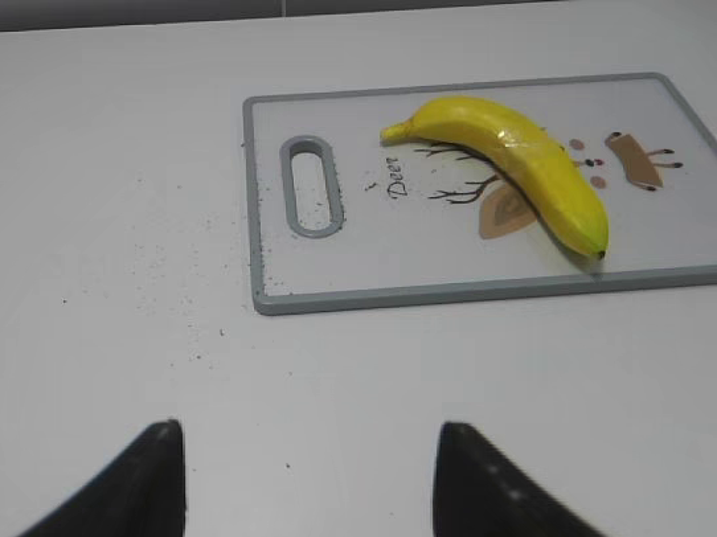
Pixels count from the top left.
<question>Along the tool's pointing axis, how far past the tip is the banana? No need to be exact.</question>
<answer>0.35 meters in the pointing direction.</answer>
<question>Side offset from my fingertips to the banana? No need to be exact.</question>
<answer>From here, 0.15 meters to the right.</answer>
